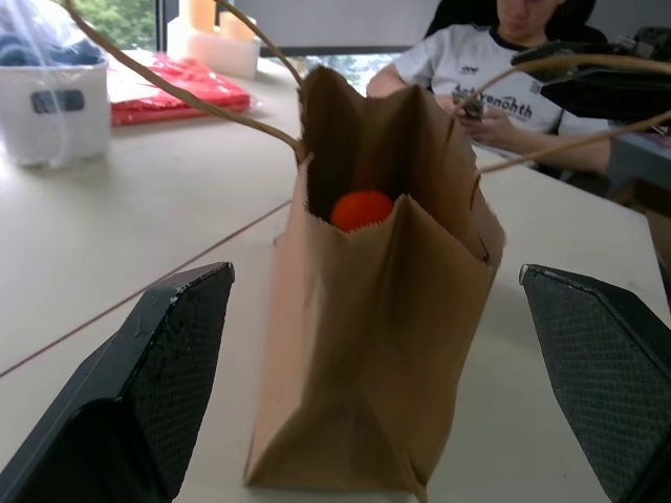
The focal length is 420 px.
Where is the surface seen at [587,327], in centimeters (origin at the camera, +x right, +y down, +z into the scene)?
(4.7, 1.4, 7.6)

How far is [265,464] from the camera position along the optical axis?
19.5cm

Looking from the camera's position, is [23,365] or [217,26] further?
[217,26]

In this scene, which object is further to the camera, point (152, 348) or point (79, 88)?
point (79, 88)

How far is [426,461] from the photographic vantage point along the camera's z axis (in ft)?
0.67

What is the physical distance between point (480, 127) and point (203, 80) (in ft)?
2.10

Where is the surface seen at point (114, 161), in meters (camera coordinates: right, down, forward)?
(-0.225, -0.092, 0.418)

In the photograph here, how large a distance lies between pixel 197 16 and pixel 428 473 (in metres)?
0.72

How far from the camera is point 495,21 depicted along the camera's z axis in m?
1.05

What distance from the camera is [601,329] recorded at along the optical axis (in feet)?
0.24

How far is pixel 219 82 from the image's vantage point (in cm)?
61.4

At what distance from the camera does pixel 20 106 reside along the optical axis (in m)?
0.33

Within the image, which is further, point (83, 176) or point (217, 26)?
point (217, 26)

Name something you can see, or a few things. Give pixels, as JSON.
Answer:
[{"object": "white printed shirt", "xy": [502, 79]}, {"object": "orange plush toy", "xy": [362, 208]}]

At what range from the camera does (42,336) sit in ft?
0.80

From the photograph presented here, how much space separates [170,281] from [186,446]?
0.03 metres

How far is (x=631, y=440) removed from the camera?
64 millimetres

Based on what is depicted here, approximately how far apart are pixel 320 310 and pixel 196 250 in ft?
0.71
